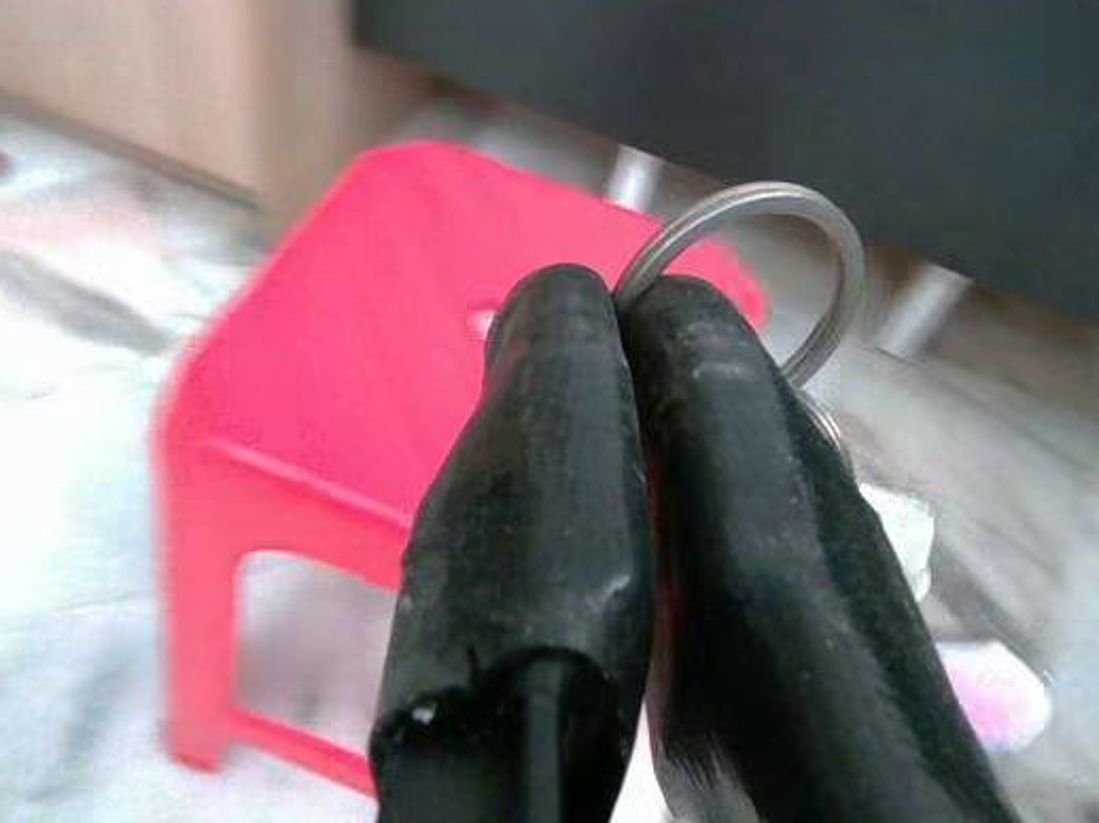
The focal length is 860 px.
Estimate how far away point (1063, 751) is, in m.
0.866
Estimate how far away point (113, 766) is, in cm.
68.6
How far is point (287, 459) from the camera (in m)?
0.401
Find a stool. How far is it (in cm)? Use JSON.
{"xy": [310, 414], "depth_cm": 42.1}
